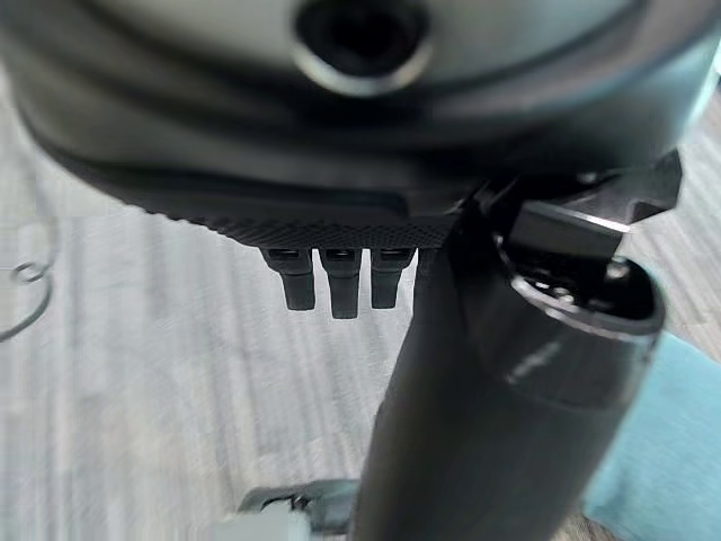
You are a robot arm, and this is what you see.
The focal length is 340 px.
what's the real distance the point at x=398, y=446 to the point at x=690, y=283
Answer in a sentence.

The point at x=398, y=446 and the point at x=690, y=283 sit about 97.7 cm from each other.

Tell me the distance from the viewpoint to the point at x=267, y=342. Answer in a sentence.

Seen from the camera, the point at x=267, y=342 lies at a depth of 60.0 cm.

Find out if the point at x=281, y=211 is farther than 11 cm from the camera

no

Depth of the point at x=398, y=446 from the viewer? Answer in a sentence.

In camera coordinates, the point at x=398, y=446 has a depth of 8.0 cm.

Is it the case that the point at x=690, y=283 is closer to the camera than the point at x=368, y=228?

no

